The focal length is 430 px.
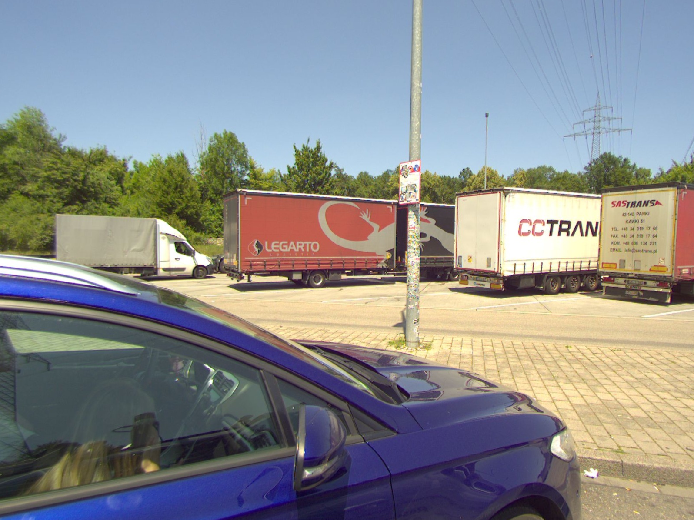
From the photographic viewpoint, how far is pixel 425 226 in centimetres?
2208

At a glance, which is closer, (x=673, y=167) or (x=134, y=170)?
(x=673, y=167)

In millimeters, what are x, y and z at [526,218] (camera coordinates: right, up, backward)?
(6917, 1547, -16321)

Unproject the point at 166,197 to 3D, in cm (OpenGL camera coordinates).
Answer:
(-1524, 510, -3669)

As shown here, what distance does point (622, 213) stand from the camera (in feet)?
50.2

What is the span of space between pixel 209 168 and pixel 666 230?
42523 mm

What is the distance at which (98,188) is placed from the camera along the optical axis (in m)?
40.3

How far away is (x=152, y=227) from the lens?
2234cm

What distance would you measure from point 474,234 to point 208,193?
34.2 m

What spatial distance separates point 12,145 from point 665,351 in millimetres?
50442

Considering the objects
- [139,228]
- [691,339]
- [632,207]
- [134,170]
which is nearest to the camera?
[691,339]

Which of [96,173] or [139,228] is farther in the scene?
[96,173]

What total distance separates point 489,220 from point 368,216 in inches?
242

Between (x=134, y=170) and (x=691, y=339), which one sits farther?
(x=134, y=170)

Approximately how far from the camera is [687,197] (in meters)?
14.4

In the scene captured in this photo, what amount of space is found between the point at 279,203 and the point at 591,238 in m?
13.6

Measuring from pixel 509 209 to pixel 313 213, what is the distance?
26.9 feet

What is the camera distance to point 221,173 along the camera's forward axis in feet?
135

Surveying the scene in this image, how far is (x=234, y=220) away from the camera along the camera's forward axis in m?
17.5

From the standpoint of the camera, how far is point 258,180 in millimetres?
41709

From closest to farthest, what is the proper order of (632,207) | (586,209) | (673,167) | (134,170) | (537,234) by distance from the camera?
(632,207) → (537,234) → (586,209) → (673,167) → (134,170)

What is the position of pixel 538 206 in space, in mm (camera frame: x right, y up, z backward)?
(7552, 2020, -16682)

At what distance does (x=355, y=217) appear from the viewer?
2005cm
